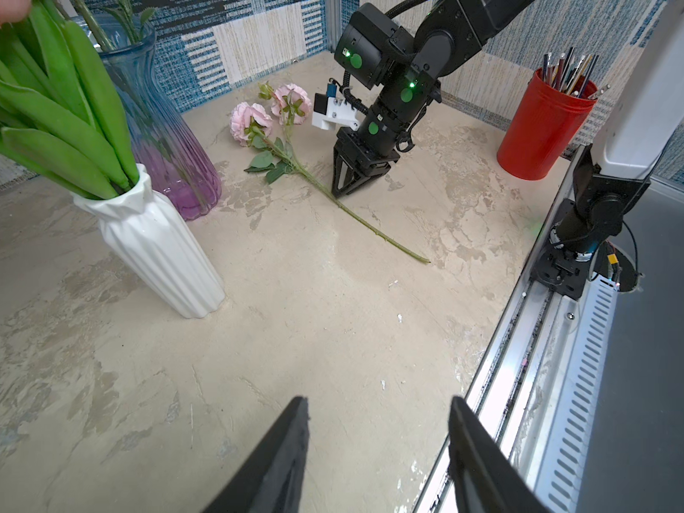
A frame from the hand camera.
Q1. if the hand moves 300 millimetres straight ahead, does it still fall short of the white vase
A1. no

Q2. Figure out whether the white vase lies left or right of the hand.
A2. The white vase? left.

